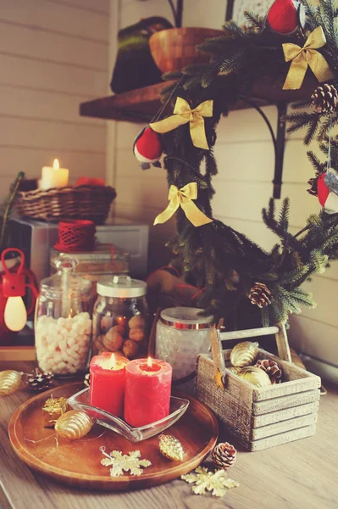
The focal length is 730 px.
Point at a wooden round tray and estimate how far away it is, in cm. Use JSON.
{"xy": [90, 454], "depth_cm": 118.4}
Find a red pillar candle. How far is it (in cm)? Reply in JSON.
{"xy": [146, 391], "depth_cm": 123.1}
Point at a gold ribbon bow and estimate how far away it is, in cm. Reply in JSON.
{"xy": [185, 118], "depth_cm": 138.5}
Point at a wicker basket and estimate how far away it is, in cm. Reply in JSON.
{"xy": [67, 203], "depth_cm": 178.0}
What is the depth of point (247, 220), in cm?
174.2
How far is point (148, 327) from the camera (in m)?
1.553
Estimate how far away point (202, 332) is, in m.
1.437
